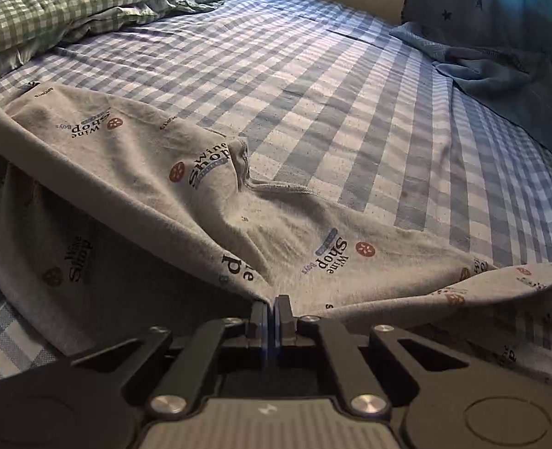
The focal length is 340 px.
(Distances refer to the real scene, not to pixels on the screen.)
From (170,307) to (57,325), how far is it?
85 mm

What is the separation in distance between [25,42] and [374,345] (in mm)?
618

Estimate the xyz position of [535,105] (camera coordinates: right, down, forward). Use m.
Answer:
(0.656, -0.300, 0.638)

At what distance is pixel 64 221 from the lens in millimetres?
229

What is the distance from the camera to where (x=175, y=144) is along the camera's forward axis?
22.4 centimetres

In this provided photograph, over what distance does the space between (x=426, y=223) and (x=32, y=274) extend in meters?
0.353

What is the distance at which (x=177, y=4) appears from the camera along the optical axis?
578 millimetres

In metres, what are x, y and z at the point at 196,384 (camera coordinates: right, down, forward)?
(-0.016, 0.032, 0.061)

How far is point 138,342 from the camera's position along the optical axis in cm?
7.8

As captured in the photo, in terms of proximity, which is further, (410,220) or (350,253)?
(410,220)

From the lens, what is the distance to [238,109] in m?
0.387

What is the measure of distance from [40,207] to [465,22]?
116.5 centimetres

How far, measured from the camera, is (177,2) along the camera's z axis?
22.67 inches

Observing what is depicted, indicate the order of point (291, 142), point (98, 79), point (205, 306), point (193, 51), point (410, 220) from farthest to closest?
point (193, 51) → point (98, 79) → point (291, 142) → point (410, 220) → point (205, 306)

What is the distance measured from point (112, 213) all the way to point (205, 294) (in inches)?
2.64

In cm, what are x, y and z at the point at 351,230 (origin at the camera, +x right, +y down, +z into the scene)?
(5.3, 0.4, 23.9)

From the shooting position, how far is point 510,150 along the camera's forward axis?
0.496 meters

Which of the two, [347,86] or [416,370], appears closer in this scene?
[416,370]

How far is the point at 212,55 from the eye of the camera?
18.92 inches

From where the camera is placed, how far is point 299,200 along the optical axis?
241mm

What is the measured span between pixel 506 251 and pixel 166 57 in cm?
53.0

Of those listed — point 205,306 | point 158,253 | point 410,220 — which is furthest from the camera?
point 410,220
